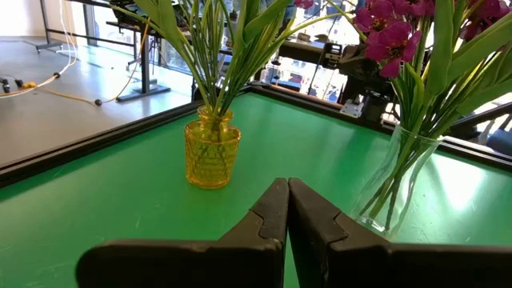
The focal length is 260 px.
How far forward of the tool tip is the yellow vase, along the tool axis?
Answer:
20.4 centimeters or so.
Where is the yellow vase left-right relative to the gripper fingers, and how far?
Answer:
I'd say 6.7 centimeters to the left.
